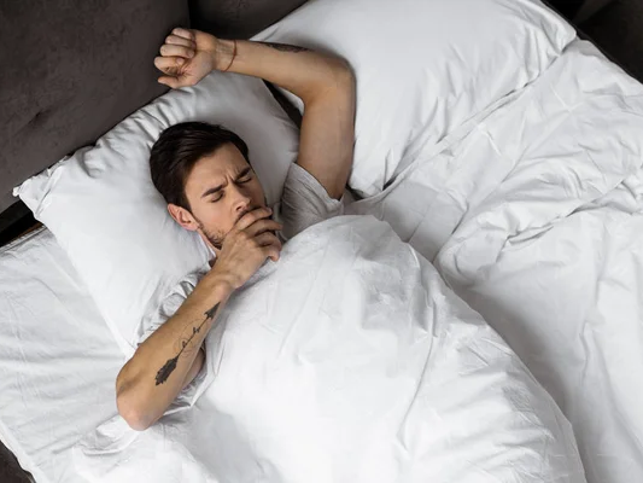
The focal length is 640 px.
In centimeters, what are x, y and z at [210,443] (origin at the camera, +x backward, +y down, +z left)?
(-106, 34, 18)

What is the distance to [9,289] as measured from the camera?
1.18 meters

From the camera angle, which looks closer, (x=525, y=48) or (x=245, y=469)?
(x=245, y=469)

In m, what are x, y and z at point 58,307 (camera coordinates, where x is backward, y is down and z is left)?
(-1.19, 0.12, 0.49)

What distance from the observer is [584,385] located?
1.15m

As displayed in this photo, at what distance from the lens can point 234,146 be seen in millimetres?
1174

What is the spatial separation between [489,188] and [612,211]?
24 cm

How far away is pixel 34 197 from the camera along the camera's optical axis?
115cm

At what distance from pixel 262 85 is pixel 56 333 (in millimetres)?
653

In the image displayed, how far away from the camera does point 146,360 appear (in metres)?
1.02

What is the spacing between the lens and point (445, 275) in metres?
1.26

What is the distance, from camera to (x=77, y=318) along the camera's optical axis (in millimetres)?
1197

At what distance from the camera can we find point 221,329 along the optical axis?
1089mm

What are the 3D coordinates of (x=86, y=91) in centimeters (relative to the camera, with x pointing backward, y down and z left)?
(-109, -26, 40)

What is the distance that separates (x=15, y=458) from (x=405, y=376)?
27.2 inches

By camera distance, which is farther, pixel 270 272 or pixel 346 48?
pixel 346 48

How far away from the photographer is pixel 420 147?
139cm

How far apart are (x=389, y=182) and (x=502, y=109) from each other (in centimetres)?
29

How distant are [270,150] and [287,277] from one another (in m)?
0.34

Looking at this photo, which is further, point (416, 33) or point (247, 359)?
point (416, 33)

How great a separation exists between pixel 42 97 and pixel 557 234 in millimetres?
966
